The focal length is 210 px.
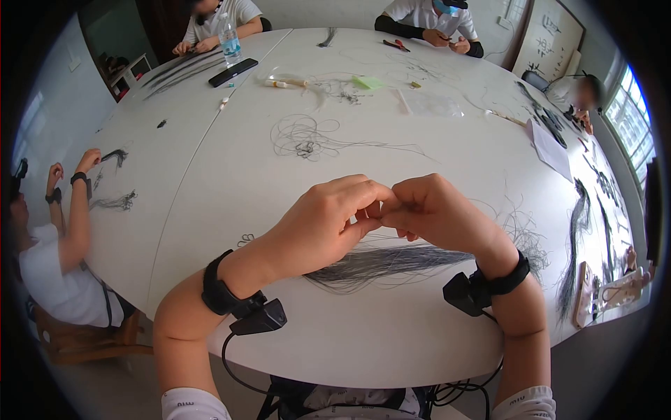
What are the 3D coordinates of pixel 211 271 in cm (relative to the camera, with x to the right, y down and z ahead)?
(-12.3, 6.0, 18.2)

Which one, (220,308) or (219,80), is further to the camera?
(219,80)

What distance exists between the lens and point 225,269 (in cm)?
17.6

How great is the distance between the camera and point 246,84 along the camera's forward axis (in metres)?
0.483

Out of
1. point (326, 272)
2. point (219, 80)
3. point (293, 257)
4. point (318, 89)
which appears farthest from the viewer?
point (219, 80)

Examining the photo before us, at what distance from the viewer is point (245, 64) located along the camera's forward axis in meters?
0.547

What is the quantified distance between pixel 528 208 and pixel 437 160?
0.242m

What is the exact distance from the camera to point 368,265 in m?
0.280

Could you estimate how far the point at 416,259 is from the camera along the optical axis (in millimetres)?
282

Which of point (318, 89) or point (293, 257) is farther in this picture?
point (318, 89)

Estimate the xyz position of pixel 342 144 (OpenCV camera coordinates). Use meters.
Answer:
(0.014, -0.119, 0.368)

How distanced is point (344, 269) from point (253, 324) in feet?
0.451

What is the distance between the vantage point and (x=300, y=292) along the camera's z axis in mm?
268

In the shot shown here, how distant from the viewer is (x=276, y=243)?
17.0 cm

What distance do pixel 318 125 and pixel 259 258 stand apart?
0.301 meters

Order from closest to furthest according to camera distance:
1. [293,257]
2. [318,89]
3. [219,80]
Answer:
[293,257] < [318,89] < [219,80]

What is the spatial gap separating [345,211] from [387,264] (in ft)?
0.492

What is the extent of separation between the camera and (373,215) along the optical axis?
210 mm

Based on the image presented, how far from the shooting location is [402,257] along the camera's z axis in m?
0.284

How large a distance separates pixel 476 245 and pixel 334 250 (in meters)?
0.128

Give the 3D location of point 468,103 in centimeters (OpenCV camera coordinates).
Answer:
(36.8, -29.5, 45.0)

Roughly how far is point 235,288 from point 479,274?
0.256 meters

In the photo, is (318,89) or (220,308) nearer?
(220,308)
